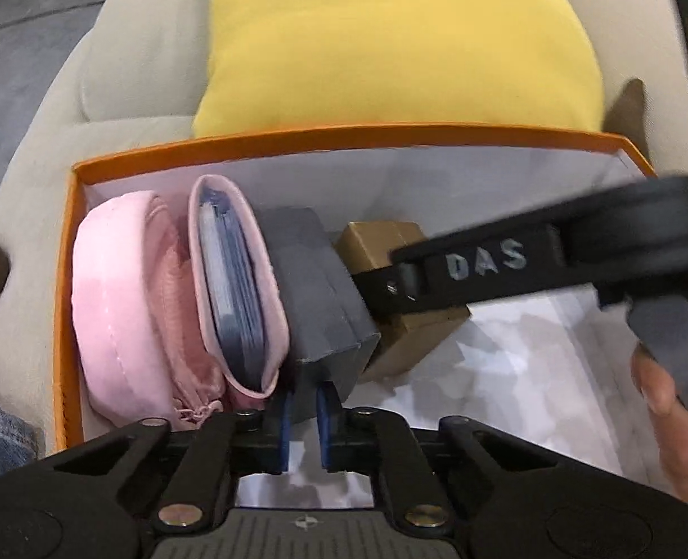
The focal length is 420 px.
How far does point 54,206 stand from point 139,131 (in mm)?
109

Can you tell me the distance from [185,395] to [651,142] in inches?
19.03

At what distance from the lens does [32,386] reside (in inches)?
7.74

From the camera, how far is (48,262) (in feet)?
0.816

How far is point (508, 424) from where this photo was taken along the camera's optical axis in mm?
217

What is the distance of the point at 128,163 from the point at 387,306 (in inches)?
4.19

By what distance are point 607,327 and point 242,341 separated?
9.58 inches

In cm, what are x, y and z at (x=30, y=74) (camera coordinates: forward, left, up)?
(101.4, 105.7, 72.9)

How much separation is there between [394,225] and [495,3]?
275mm

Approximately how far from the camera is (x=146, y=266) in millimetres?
109

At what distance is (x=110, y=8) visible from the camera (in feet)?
1.169

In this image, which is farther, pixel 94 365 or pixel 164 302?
pixel 164 302

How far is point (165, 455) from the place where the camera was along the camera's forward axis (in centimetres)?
8.2

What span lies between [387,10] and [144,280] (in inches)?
11.35

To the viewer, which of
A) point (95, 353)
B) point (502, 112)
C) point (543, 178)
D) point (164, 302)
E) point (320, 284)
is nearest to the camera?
point (95, 353)

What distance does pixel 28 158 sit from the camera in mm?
309

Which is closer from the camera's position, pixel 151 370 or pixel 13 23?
pixel 151 370

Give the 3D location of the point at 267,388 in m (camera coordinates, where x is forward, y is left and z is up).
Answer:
(0.135, 0.025, -0.036)

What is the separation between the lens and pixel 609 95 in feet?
1.239

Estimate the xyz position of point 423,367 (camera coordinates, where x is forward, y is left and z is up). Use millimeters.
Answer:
(229, -45, -49)

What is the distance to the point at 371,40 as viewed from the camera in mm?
277

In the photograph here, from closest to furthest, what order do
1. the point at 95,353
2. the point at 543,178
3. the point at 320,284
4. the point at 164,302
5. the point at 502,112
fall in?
the point at 95,353 < the point at 164,302 < the point at 320,284 < the point at 543,178 < the point at 502,112

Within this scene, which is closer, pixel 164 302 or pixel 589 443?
pixel 164 302
